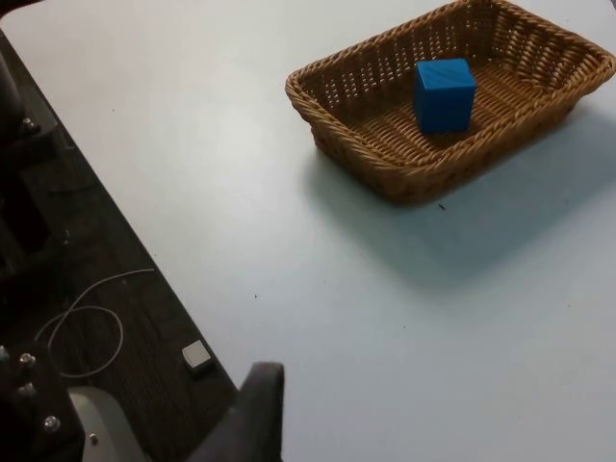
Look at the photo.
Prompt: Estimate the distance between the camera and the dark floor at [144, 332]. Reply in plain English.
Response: It's roughly 1422 millimeters from the lens.

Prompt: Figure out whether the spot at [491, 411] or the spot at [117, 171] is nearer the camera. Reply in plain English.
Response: That would be the spot at [491, 411].

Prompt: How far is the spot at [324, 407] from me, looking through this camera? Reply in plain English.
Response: 412 millimeters.

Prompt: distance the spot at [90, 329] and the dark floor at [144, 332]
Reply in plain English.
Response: Best guess: 133 millimeters.

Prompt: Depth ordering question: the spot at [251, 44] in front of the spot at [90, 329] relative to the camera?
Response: yes

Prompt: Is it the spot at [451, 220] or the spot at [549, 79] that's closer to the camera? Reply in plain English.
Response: Closer: the spot at [451, 220]

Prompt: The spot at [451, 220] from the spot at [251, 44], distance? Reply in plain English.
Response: Around 381 millimeters.

